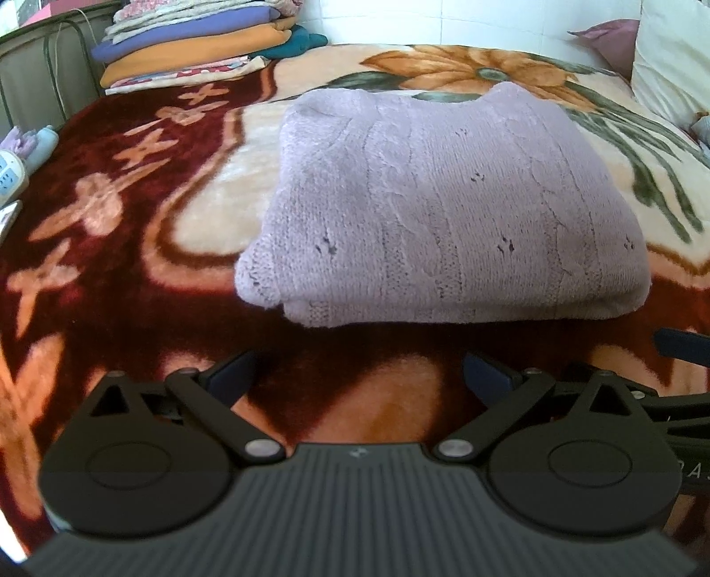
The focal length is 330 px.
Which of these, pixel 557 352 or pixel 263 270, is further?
pixel 557 352

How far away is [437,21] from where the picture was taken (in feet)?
2.289

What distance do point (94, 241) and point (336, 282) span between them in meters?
0.234

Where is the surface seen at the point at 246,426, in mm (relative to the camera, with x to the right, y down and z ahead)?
(-27, 36, 68)

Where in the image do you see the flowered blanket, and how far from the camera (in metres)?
[133, 275], 0.180 metres

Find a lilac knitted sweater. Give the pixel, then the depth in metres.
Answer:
[439, 208], 0.146 metres

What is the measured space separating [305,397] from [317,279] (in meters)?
0.056

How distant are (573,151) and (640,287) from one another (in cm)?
8.9

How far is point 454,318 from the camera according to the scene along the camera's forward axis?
15.0 cm

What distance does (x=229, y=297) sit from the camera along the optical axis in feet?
0.560

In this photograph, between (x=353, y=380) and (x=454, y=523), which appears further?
(x=353, y=380)

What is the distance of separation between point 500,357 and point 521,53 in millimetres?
806

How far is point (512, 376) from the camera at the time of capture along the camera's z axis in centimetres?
9.6

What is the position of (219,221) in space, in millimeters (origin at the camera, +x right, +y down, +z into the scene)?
(-97, -36, 212)

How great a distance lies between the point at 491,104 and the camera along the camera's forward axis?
0.679 ft

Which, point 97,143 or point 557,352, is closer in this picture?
point 557,352

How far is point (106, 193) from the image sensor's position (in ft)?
0.879

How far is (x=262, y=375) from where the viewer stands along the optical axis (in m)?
0.146

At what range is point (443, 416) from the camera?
0.134m
